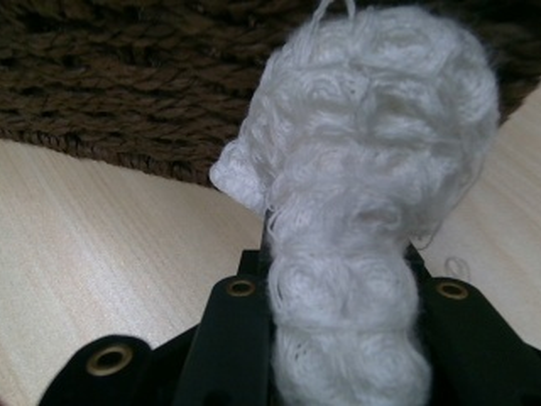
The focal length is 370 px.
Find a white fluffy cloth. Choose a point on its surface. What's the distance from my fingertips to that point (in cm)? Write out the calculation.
Where the fingertips would meet: at (317, 224), depth ≈ 11.2 cm
White fluffy cloth: at (355, 154), depth ≈ 6.5 cm
Forward = object depth − fingertip depth = 6.5 − 11.2 = -4.7 cm
Right of the fingertips ≈ 0.3 cm
Down from the fingertips ≈ -1.5 cm
Total distance = √(forward² + right² + down²) = √((-4.7)² + 0.3² + (-1.5)²) = 4.9 cm
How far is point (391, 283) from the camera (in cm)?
6.4
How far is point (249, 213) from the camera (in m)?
0.131
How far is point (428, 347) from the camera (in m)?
0.064
